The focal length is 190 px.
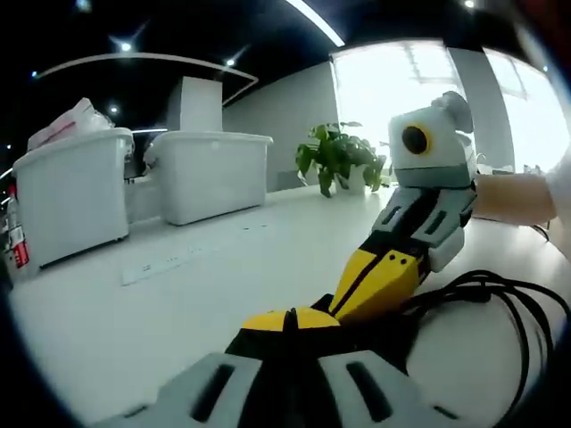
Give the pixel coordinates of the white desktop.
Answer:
(134, 304)

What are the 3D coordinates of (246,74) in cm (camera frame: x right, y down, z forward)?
(-74.2, -235.7, 237.6)

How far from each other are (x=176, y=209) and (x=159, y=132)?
15.220 feet

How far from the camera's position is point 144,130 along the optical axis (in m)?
3.10

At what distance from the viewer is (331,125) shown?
75.4 centimetres

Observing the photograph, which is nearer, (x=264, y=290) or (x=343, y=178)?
(x=264, y=290)

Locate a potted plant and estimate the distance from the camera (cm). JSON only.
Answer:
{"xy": [338, 156], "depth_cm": 64.8}

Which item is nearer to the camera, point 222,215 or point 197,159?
point 197,159

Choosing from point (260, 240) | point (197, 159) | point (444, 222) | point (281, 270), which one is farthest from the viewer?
point (197, 159)

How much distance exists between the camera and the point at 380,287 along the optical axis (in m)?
0.08

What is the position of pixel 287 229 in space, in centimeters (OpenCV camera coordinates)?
(-0.7, 2.1, 32.9)

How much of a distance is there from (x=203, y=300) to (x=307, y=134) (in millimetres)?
2684

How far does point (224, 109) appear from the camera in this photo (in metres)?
3.50

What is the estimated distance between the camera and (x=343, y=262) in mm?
189

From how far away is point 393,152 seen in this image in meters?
0.14

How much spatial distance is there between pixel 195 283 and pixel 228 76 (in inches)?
136.52

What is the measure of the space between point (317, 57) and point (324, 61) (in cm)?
12.5

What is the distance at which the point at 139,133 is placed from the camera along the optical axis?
3.04 m

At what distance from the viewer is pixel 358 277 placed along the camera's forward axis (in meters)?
0.10
